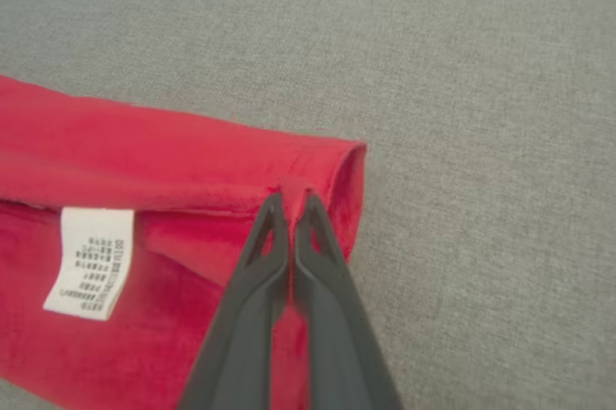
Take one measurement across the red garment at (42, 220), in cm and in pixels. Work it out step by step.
Real size ≈ 12.1 cm
Edges: (2, 377), (75, 97)
Size in pixels = √((75 − 2)² + (377 − 97)²) = 289 px
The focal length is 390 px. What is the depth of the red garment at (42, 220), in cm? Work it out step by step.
Distance from the camera = focal length × real size / size in pixels = 390 × 12.1 / 289 = 16.3 cm
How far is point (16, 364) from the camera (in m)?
0.154
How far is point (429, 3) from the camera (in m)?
0.232
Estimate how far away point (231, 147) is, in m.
0.147
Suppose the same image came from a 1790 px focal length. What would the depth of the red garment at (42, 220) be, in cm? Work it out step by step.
Distance from the camera = focal length × real size / size in pixels = 1790 × 12.1 / 289 = 74.9 cm
